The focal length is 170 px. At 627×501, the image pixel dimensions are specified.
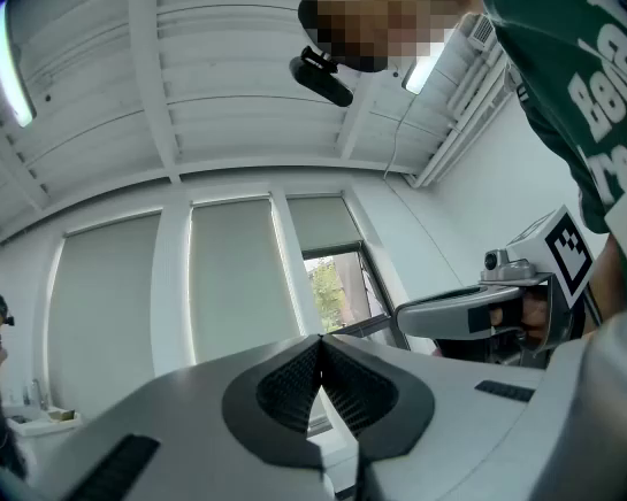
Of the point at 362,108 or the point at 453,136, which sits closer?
the point at 362,108

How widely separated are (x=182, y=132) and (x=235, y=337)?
61.70 inches

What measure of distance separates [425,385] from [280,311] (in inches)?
47.59

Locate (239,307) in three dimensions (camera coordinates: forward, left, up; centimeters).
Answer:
(111.5, 50.7, -39.0)

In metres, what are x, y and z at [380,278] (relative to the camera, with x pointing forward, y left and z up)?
(1.530, -0.616, -0.261)

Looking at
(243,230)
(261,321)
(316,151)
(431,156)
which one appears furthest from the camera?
(431,156)

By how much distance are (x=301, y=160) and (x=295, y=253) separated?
900 millimetres

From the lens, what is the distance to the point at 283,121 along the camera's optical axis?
1245 millimetres

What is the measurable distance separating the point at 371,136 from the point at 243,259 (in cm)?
171.9

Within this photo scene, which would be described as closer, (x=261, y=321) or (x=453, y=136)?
(x=261, y=321)

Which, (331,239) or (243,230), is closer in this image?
(243,230)

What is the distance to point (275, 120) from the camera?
1.21 m

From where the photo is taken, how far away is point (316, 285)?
155.4 centimetres

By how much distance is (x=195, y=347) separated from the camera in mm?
926

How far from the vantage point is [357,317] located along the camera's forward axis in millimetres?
1513

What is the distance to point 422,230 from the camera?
5.513 feet

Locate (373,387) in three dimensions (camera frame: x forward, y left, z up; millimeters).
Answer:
(61, -25, -60)

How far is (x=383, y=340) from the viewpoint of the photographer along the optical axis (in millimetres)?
1408

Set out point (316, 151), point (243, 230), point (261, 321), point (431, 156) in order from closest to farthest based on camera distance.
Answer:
point (261, 321), point (243, 230), point (316, 151), point (431, 156)

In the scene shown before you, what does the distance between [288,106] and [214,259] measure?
132.6 cm

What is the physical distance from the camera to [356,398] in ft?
0.23

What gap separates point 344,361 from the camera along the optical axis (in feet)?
0.26

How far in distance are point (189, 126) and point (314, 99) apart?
998 millimetres
